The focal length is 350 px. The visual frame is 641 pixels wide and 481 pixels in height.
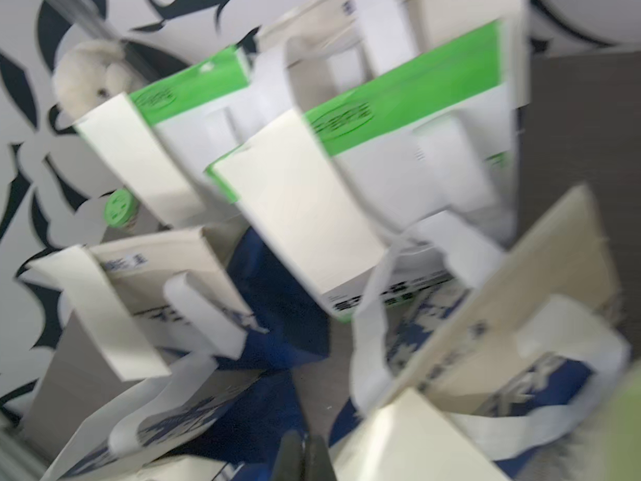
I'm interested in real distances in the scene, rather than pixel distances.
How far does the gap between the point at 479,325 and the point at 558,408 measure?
0.351 feet

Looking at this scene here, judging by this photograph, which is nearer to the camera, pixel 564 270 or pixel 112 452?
pixel 564 270

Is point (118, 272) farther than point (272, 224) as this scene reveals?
Yes

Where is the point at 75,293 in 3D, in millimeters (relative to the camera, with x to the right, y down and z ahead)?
(-219, 44, 308)

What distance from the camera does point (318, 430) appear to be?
1.346ft

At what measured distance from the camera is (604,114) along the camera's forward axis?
41.4cm

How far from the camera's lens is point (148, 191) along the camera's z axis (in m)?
0.395

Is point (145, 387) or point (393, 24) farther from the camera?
point (145, 387)

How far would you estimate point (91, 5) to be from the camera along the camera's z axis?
2.136 feet

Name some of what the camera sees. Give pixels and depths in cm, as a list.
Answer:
- cream slip [423, 470]: 17.0 cm

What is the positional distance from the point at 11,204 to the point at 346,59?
0.671 m

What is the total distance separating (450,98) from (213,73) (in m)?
0.206

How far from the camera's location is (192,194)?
0.390 m

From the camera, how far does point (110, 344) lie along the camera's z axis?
0.326m

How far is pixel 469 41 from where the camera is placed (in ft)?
0.598

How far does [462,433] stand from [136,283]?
273 millimetres

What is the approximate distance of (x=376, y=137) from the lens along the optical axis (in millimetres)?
217

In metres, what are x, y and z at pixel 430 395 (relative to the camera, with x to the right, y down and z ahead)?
(0.054, 0.072, 0.171)
